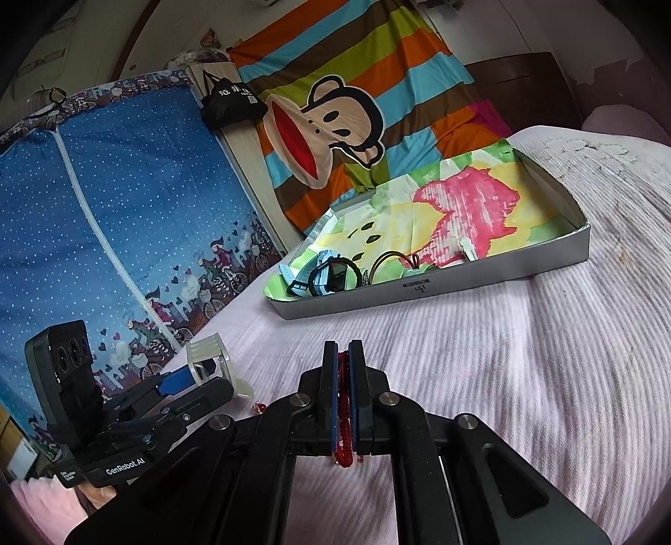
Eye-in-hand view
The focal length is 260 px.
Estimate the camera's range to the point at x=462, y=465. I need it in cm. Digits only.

5.0

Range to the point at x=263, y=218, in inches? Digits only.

53.6

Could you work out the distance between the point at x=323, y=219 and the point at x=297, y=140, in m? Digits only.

1.114

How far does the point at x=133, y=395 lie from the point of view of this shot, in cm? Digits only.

15.7

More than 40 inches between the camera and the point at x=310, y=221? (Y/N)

Y.

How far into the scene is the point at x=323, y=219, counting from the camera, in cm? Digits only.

45.0

